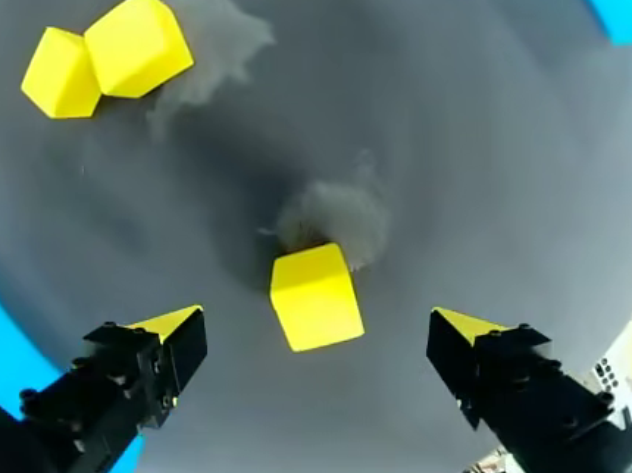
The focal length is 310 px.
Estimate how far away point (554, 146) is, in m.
0.132
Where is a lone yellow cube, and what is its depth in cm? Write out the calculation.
Location: (316, 297)
Endpoints: (273, 308), (353, 288)
Apparent size = √((353 - 273)² + (308 - 288)²) = 82 px
Actual size ≈ 3.0 cm
Depth = focal length × actual size / apparent size = 310 × 3.0 / 82 = 11.3 cm
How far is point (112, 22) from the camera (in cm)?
8.0
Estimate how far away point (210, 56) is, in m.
0.114
